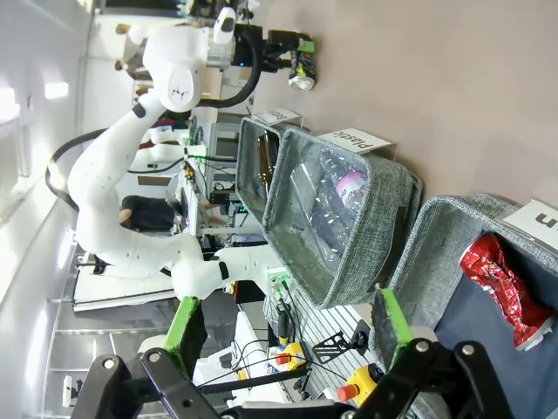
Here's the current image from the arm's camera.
(1) Less than 53 centimeters from the camera: is that where the red can located at column 499, row 291 is?
Solution: Yes.
(2) Which would the camera see as farther away: the point at column 410, row 44 or the point at column 290, row 147?
Solution: The point at column 290, row 147.
(3) What's the camera depth reading for the point at column 392, row 260?
Solution: 41.5 centimeters.
(4) Please verify whether the lens is less than 300 centimeters from the point at column 105, row 51.
Solution: No.
(5) As seen in the photo, which lies farther from the camera: the point at column 233, row 78 or the point at column 365, row 115?
Solution: The point at column 233, row 78.
(6) How far does the camera sit from the point at column 379, row 243?
Solution: 39.4 centimeters.
